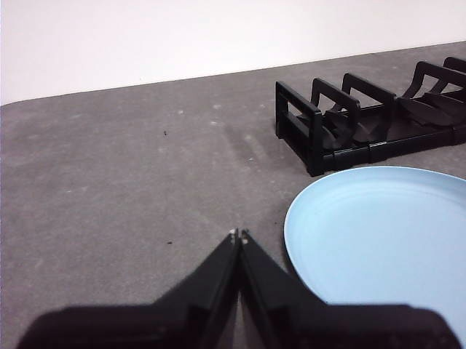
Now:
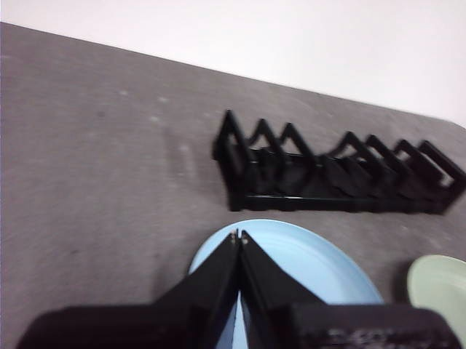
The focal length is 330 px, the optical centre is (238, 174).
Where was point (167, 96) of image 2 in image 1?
[220, 102]
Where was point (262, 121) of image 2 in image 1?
[317, 79]
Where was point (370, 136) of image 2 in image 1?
[446, 59]
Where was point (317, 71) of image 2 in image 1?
[363, 33]
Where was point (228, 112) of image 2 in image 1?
[277, 83]
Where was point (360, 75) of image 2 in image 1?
[412, 19]
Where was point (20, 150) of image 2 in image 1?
[103, 177]
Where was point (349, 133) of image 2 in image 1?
[420, 63]
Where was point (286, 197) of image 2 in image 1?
[369, 146]
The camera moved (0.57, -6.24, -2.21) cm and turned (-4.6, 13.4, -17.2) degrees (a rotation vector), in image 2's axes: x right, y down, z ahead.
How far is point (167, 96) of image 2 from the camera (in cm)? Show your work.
Same point in image 1: (220, 102)
Lens distortion: small
Without the rotation = (220, 102) rotated by (4.6, -13.4, 17.2) degrees = (168, 57)
Disparity in y = 57 - 96 = -39 px
Pixels from centre = 57 - 174 = -117 px
Depth = (focal length * move down - pixels from centre * move ahead) / disparity = (330 * (-6.24) - (-117) * (-2.21)) / (-39) = (-2059.2 - 258.57) / (-39) = -2317.77 / (-39) = 59.4 cm
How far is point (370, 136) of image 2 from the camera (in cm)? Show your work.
Same point in image 1: (446, 59)
Lens distortion: small
Without the rotation = (446, 59) rotated by (4.6, -13.4, 17.2) degrees = (380, 95)
Disparity in y = 95 - 136 = -41 px
Pixels from centre = 95 - 174 = -79 px
Depth = (focal length * move down - pixels from centre * move ahead) / disparity = (330 * (-6.24) - (-79) * (-2.21)) / (-41) = (-2059.2 - 174.59) / (-41) = -2233.79 / (-41) = 54.5 cm
